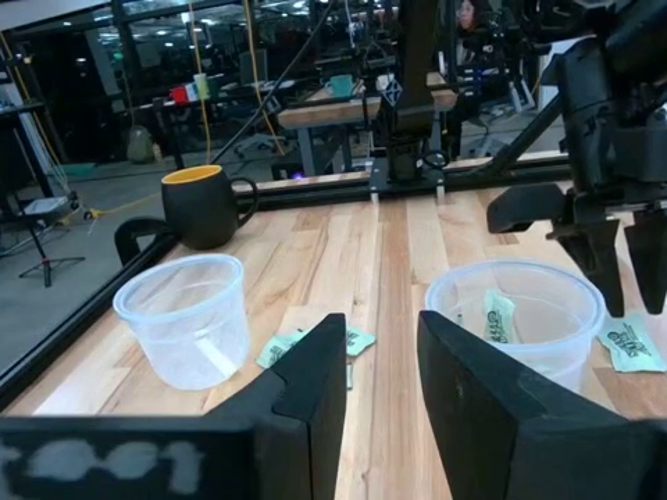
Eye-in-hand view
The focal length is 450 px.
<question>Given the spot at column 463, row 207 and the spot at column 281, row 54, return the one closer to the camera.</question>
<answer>spot at column 463, row 207</answer>
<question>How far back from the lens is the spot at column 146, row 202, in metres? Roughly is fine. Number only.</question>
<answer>4.2</answer>
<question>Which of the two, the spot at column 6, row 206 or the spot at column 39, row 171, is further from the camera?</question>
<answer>spot at column 39, row 171</answer>
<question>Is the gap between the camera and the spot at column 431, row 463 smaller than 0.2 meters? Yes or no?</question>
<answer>No</answer>
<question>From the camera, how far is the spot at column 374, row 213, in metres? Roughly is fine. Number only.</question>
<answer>0.7</answer>
